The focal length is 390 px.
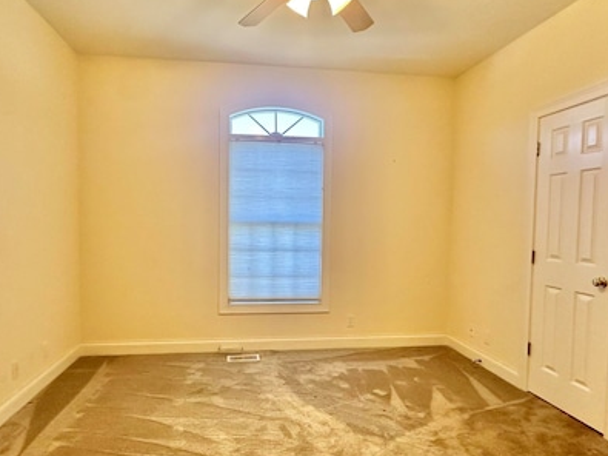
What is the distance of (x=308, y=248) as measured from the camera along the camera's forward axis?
385 centimetres

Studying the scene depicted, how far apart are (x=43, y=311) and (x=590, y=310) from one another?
3789 millimetres

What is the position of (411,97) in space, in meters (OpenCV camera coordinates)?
(1.07, -1.30, 3.98)

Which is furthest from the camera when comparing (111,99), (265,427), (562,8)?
(111,99)

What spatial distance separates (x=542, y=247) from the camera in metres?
2.92

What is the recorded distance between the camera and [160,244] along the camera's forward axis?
3.57 metres

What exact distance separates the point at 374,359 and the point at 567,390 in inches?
56.9

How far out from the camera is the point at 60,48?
3071 millimetres

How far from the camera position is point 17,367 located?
2.46 m

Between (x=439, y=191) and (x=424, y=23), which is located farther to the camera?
(x=439, y=191)

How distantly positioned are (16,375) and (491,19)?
410 centimetres

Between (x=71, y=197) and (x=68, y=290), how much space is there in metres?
0.80

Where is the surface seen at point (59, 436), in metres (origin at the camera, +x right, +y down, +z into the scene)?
(-1.43, 1.22, 2.14)

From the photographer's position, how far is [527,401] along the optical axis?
2824mm

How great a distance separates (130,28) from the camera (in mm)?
2937

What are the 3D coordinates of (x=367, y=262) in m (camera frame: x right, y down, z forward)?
(0.63, 0.36, 3.92)

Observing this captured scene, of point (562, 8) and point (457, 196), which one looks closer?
point (562, 8)

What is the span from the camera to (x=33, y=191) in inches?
104

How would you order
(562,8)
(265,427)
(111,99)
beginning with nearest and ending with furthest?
1. (265,427)
2. (562,8)
3. (111,99)

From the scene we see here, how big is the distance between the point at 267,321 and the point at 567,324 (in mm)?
2411

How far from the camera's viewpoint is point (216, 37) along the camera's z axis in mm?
3093

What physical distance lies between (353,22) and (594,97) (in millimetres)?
1580
